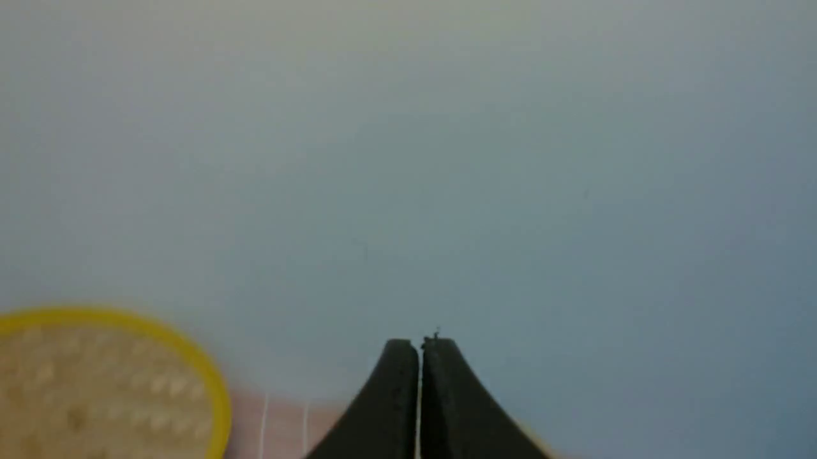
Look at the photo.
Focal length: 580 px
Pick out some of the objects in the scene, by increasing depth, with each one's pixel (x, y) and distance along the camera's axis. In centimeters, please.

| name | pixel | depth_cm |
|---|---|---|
| yellow rimmed round object | [78, 382] | 54.1 |
| pink striped cloth | [265, 426] | 63.7 |

